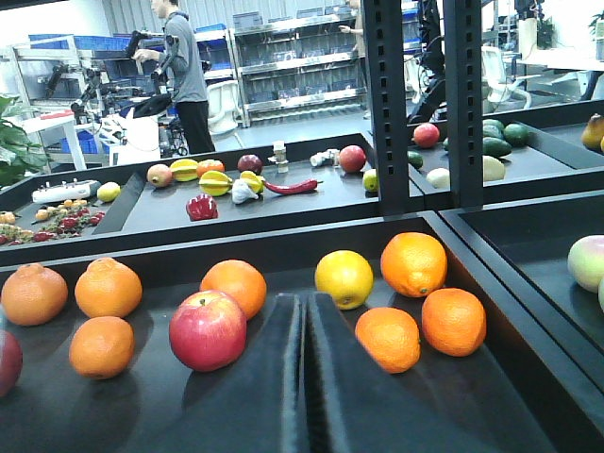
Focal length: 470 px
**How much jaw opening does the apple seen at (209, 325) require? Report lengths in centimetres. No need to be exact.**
Just about 9 centimeters.

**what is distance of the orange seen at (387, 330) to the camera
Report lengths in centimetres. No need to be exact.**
Looks like 52 centimeters.

